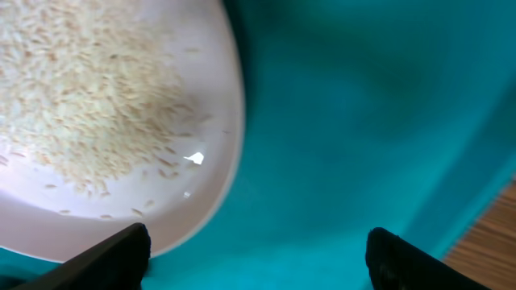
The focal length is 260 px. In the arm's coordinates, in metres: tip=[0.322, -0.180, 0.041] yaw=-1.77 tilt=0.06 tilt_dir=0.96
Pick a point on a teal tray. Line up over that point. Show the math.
Teal tray: pixel (380, 146)
Going straight down, the gripper lands at: (261, 173)
Gap right in the picture ≈ 0.058 m
Gap up in the picture ≈ 0.018 m
Picture right, in the arm's axes = (cos(yaw), sin(yaw)) = (cos(-1.77), sin(-1.77)) = (-0.198, -0.980)
Picture up, in the arm's axes = (-sin(yaw), cos(yaw)) = (0.980, -0.198)
Move = gap right × picture right + gap up × picture up = 0.058 × (-0.198, -0.980) + 0.018 × (0.980, -0.198) = (0.006, -0.060) m
Target = tip + move = (0.322, -0.180) + (0.006, -0.060) = (0.328, -0.240) m
Length of the move = √(0.006² + (-0.060)²) = 0.060 m
Already lined up (within 0.02 m)? 0.060 ≥ 0.02, so no
